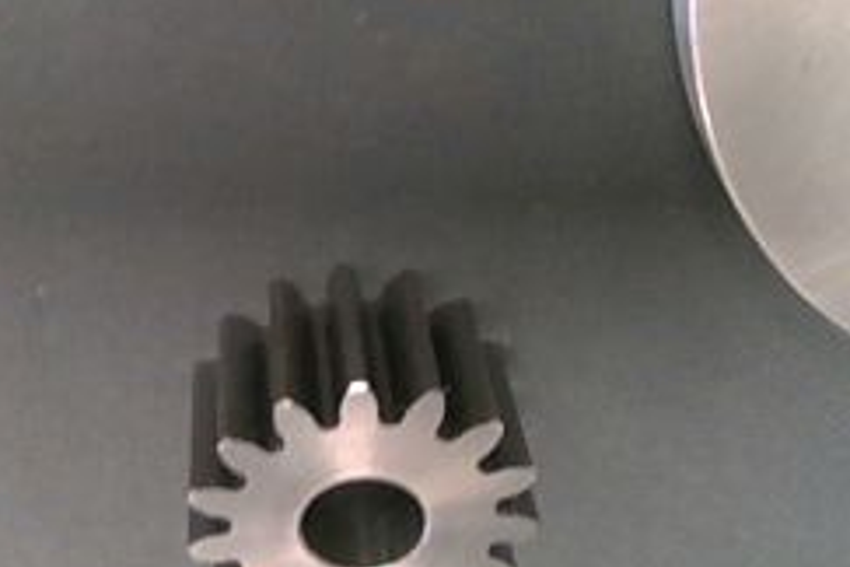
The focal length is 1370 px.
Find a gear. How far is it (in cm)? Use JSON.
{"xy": [358, 449], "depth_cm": 15.3}
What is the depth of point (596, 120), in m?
0.161
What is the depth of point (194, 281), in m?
0.172
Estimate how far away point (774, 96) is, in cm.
15.2
